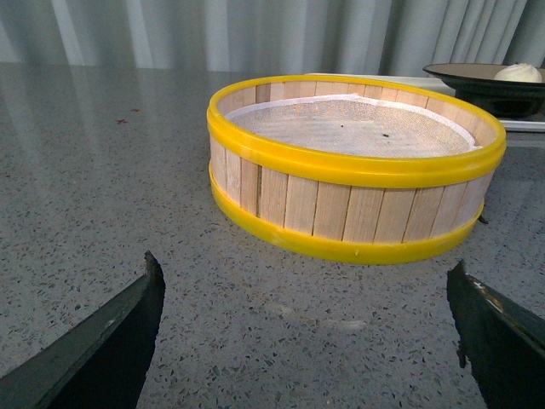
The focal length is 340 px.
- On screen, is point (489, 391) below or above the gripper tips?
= below
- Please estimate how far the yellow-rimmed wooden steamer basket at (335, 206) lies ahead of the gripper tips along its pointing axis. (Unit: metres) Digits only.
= 0.084
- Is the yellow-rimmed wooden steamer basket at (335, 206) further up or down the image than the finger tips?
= up
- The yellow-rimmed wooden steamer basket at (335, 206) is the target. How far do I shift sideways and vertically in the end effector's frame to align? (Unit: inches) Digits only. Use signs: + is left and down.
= -1.0, 0.9
